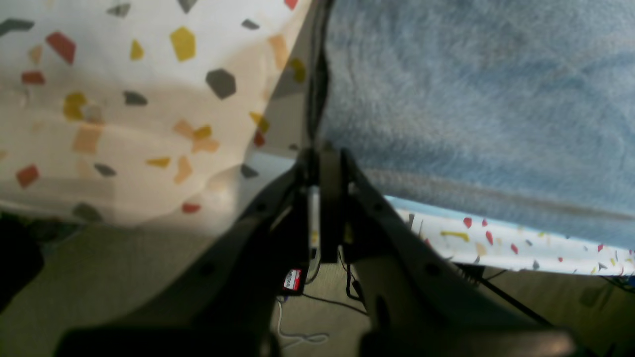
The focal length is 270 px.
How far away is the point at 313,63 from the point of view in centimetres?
14.7

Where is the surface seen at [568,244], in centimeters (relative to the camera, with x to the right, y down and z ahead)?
(23.9, 6.1, 25.9)

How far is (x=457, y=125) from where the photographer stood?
17.3cm

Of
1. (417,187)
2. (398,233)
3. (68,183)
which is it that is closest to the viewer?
(398,233)

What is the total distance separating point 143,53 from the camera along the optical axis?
12.6cm

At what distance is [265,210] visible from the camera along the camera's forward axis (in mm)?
85

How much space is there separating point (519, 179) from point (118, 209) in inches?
9.99

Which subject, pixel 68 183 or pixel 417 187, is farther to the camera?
pixel 417 187

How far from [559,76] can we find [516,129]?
5.0 cm

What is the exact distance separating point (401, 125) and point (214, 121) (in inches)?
4.08

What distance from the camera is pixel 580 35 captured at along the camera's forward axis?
0.19 meters

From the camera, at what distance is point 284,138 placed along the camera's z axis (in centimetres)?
15.4

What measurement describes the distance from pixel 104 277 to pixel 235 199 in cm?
82.9

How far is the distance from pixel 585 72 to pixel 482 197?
124 mm

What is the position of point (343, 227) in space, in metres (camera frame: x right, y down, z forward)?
(0.008, 0.017, 0.101)

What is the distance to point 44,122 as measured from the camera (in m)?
0.12

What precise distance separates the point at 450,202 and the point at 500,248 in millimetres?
76

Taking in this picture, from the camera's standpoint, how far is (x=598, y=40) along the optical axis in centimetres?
19.3

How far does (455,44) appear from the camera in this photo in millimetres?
161

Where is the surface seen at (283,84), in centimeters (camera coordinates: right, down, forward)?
(-2.2, -5.4, 14.9)

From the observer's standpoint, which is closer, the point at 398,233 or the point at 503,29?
the point at 398,233

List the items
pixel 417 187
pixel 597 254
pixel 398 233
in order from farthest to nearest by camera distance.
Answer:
pixel 597 254 > pixel 417 187 > pixel 398 233

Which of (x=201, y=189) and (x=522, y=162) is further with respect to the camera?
(x=522, y=162)
